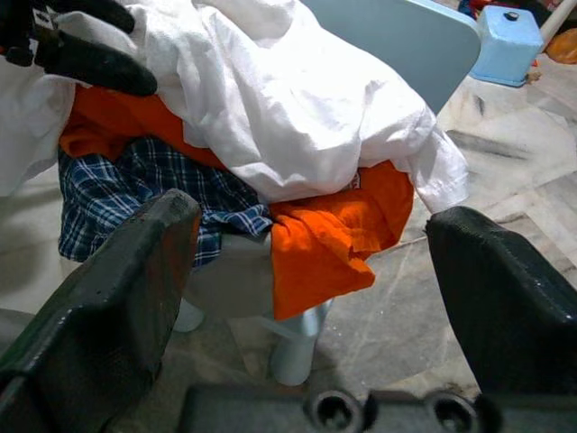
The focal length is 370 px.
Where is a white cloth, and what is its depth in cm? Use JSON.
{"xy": [293, 105], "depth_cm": 29.8}
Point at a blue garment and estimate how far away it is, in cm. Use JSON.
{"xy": [105, 191], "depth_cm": 29.2}
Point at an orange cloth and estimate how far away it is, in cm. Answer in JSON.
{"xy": [325, 236], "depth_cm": 28.4}
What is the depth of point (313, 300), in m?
0.337
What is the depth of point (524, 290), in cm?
6.3
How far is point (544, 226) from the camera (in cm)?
104.6
